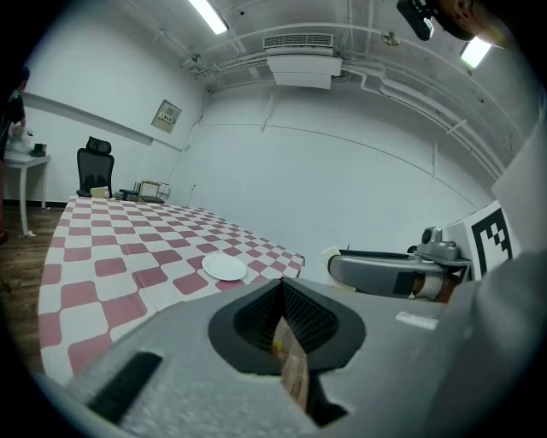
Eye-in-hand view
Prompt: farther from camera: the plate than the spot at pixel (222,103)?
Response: no

